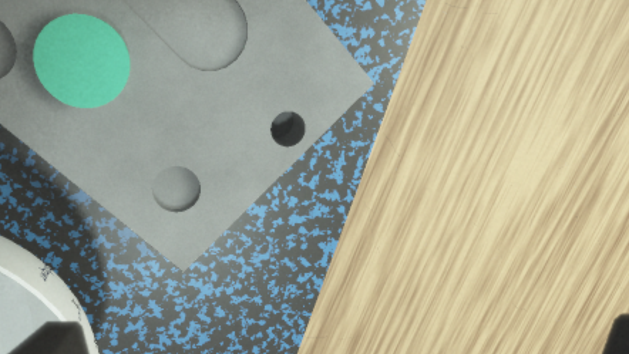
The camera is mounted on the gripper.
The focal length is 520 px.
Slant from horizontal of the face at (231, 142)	0°
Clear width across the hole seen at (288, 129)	2 cm
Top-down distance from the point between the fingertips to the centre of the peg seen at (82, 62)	7 cm
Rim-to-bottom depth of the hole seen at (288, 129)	3 cm
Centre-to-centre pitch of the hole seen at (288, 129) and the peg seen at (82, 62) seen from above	10 cm
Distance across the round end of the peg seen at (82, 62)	4 cm
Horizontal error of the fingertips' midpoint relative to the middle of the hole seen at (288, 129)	4 cm
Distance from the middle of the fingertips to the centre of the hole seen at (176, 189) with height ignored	4 cm
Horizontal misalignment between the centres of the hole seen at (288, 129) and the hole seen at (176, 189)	7 cm
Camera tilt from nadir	22°
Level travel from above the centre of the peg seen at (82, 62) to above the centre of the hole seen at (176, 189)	7 cm
